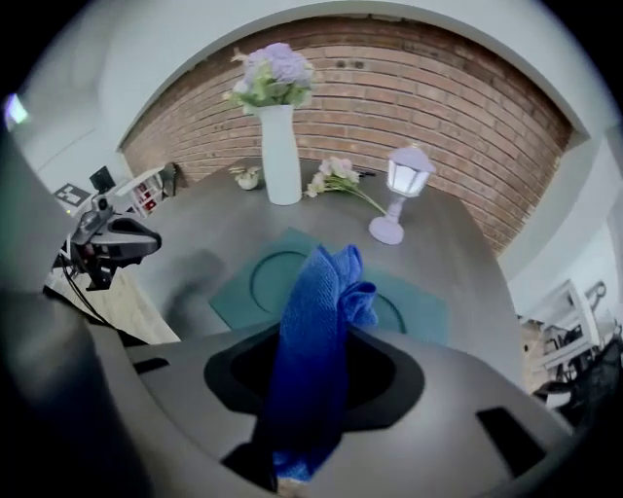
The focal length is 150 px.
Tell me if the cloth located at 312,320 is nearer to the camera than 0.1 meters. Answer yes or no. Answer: Yes.
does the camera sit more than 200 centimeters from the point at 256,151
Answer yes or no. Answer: No.
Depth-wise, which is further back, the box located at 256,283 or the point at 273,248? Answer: The point at 273,248.
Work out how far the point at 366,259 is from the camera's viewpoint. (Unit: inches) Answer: 10.5 inches.
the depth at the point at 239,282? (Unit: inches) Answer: 6.1 inches.
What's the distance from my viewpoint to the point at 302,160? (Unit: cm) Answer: 66.6 centimeters.
